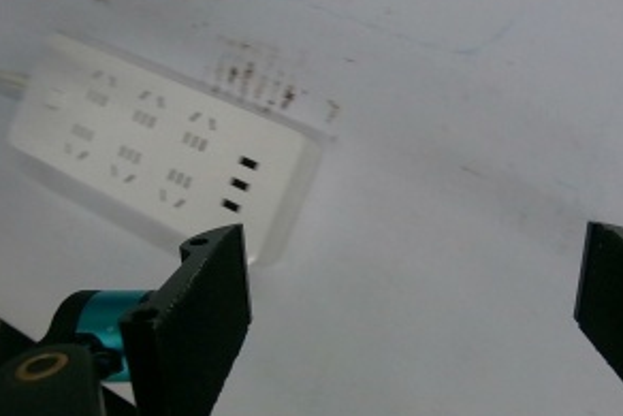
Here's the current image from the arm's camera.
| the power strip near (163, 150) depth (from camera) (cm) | 29 |
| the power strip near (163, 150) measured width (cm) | 9 |
